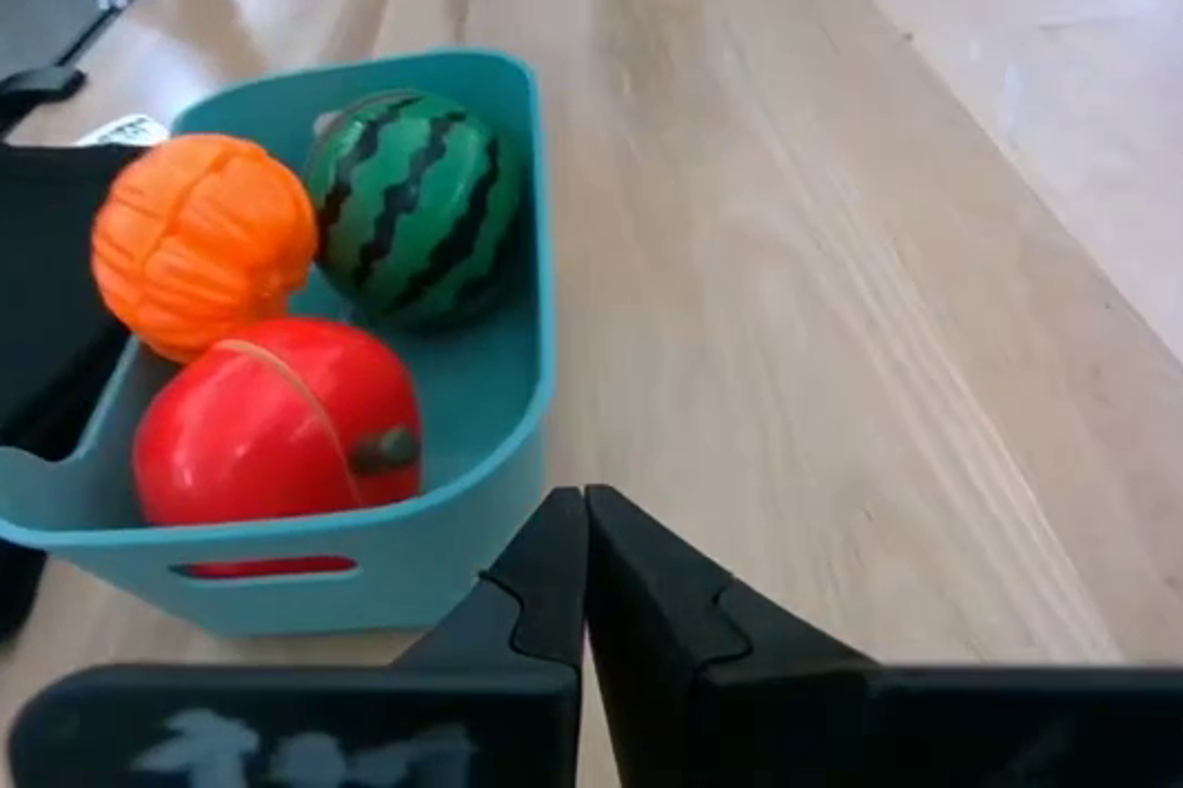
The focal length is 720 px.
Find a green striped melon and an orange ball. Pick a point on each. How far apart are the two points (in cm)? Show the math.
Green striped melon: at (413, 178), depth ≈ 17.9 cm
Orange ball: at (203, 231), depth ≈ 15.4 cm
Difference in the image plane ≈ 4.6 cm
Depth difference = 17.9 - 15.4 = 2.5 cm
Straight-line distance = √(difference in the image plane² + depth difference²) = √(4.6² + 2.5²) = 5.2 cm
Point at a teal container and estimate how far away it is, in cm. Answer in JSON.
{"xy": [420, 542], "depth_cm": 12.7}
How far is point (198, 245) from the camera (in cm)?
15.4
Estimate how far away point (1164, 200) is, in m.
0.209
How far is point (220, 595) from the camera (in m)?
0.142
